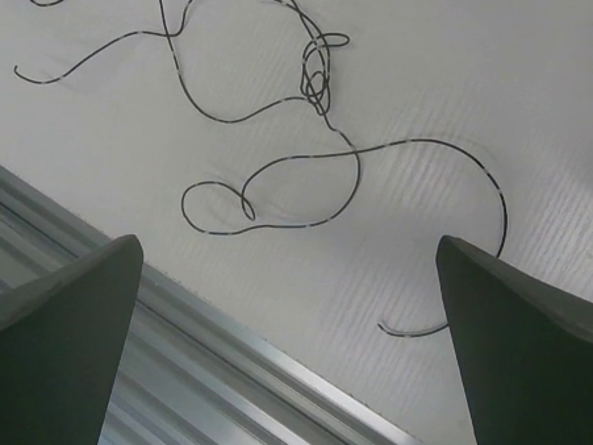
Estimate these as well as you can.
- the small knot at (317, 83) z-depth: 31cm
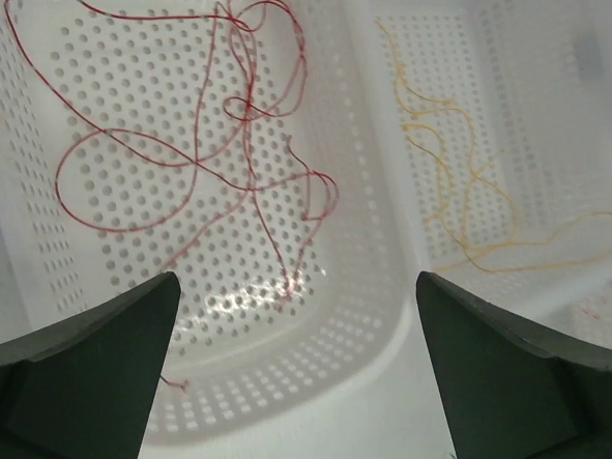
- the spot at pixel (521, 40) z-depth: 43cm
